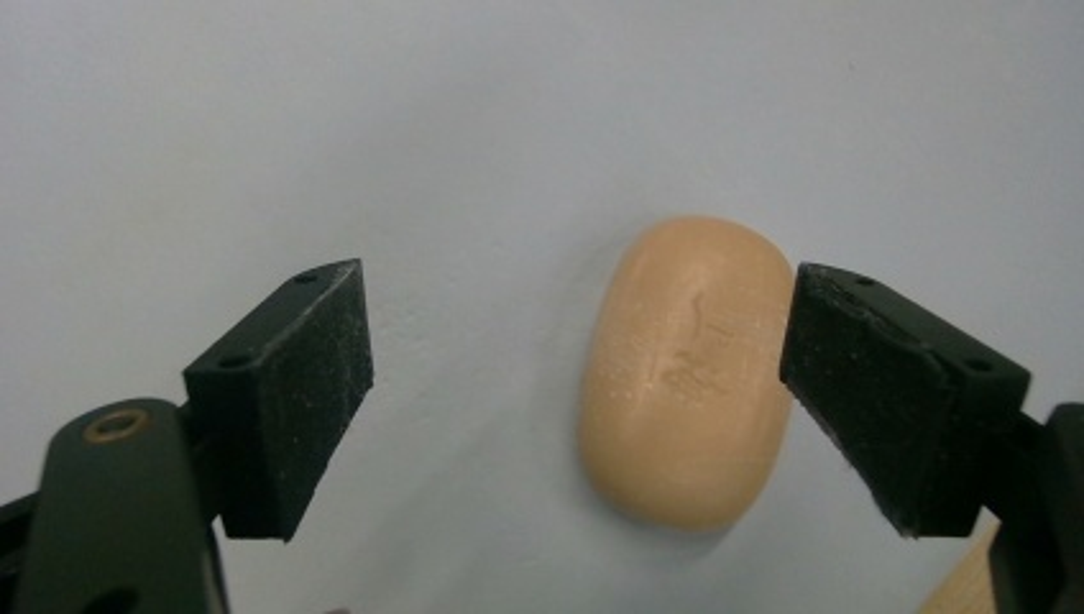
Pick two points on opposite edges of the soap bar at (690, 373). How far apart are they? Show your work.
Physical size ≈ 9.1 cm
Edge pixels: (654, 523), (729, 220)
Size in the image = √((729 − 654)² + (523 − 220)²) = 312 px
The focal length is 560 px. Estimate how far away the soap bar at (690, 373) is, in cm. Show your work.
Distance from the camera = focal length × physical size / size in the image = 560 × 9.1 / 312 = 16.3 cm
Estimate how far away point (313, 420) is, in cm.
8.2
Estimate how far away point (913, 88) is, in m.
0.209
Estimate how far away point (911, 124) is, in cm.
20.5
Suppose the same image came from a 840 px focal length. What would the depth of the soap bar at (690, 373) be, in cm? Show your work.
Distance from the camera = focal length × physical size / size in the image = 840 × 9.1 / 312 = 24.5 cm
